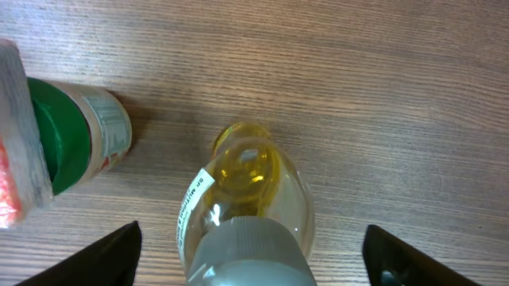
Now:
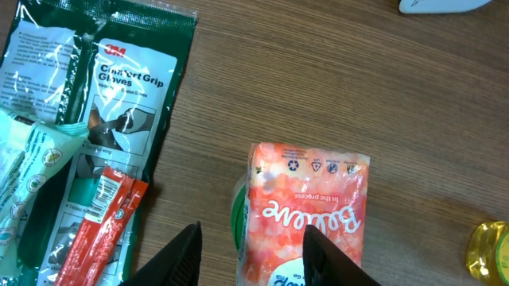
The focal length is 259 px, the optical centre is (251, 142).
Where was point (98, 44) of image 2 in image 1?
out of view
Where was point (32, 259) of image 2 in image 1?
out of view
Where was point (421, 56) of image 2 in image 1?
out of view
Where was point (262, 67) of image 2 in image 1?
out of view
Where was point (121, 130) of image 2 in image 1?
out of view
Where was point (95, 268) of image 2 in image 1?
out of view
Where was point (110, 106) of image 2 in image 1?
out of view
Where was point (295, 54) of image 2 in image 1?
out of view
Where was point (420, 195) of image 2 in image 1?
[267, 90]
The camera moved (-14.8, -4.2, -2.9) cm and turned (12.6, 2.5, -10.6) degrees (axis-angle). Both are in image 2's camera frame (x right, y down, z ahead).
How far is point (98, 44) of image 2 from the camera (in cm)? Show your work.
In image 1: out of view, so can't triangulate
Depth by eye ≈ 20.7 cm
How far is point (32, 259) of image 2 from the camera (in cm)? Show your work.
In image 1: out of view, so can't triangulate
Depth by eye ≈ 19.4 cm
